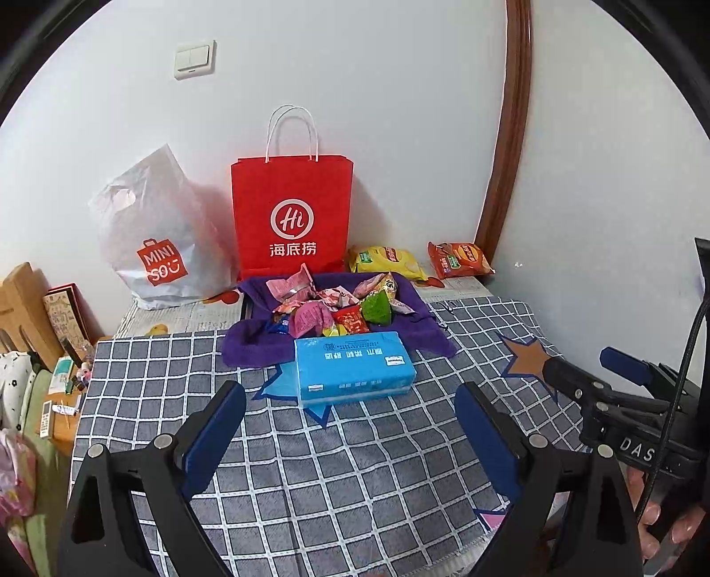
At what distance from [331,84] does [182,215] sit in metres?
0.40

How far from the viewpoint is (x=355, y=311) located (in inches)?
18.57

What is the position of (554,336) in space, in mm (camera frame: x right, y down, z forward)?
(527, 72, 558)

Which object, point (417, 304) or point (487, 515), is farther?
point (417, 304)

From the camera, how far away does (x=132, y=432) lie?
0.26 m

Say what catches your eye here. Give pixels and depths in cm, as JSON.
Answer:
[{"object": "white plastic Miniso bag", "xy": [155, 239], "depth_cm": 39.2}, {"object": "checked cloth", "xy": [311, 465], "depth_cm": 28.2}, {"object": "red paper bag", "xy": [289, 217], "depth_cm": 50.0}, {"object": "blue tissue pack", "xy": [352, 365], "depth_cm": 34.8}, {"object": "yellow chip bag", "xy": [387, 262], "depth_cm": 63.7}, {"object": "orange chip bag", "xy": [459, 257], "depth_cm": 70.4}]

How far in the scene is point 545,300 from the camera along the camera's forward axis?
586 mm

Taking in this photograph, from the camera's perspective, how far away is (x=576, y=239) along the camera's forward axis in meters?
0.46

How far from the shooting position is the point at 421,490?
0.26 meters

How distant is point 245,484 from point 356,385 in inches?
7.40

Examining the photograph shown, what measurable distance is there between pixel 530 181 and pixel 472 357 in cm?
52.2

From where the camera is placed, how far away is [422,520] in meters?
0.23

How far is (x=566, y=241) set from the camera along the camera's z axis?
492 mm

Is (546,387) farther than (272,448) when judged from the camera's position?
Yes

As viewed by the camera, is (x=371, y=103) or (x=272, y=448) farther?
(x=371, y=103)

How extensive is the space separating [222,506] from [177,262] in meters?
0.42

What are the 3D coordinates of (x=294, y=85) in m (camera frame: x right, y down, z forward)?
(-0.114, -0.461, 0.418)

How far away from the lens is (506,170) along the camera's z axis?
2.014 ft
